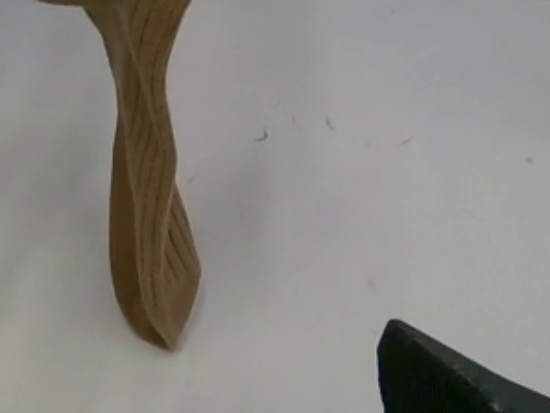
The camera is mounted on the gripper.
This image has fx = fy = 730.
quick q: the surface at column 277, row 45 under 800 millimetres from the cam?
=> yes
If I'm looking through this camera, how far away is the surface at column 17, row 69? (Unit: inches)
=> 17.4
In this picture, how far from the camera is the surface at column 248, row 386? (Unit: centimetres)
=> 29.3
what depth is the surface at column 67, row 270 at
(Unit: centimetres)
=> 32.6
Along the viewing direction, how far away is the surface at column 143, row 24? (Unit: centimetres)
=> 20.7
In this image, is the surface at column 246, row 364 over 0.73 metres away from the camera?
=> no
